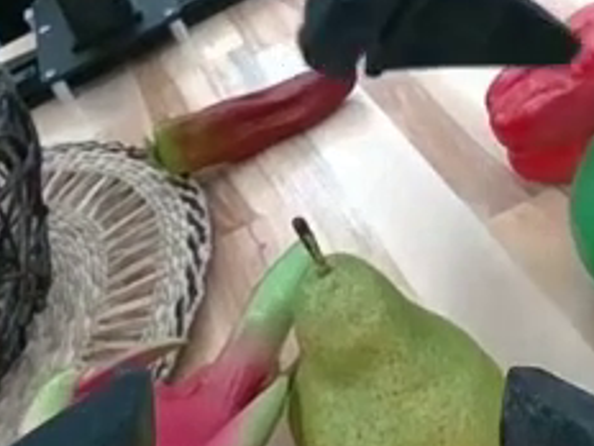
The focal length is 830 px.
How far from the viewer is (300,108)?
50.9cm

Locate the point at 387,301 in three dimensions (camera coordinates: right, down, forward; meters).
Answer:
(0.029, 0.025, 0.270)

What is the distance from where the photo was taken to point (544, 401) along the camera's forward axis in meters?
0.094

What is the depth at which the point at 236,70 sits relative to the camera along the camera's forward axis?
2.004 feet

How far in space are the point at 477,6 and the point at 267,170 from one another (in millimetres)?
217

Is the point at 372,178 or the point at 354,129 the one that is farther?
the point at 354,129

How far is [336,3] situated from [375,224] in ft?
0.583

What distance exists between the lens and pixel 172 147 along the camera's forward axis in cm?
50.2

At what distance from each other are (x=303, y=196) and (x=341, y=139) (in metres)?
0.050

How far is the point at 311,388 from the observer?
0.895 feet

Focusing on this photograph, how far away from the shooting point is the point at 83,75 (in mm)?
686

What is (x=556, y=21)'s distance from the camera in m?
0.309

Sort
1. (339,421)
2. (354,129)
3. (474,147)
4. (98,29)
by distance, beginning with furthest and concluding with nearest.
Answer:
(98,29), (354,129), (474,147), (339,421)

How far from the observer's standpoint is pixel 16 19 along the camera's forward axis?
1076 mm

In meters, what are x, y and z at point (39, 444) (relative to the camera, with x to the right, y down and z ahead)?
(-0.026, 0.022, 0.082)

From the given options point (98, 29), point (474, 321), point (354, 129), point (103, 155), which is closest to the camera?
point (474, 321)

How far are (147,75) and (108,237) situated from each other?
207 millimetres

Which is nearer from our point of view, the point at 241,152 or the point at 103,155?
the point at 241,152

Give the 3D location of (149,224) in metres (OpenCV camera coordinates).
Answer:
(-0.085, 0.001, 0.484)

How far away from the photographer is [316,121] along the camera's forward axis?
513 millimetres

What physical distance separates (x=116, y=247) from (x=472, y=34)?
25.6 centimetres

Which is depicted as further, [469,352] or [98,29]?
[98,29]

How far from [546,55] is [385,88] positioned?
209mm
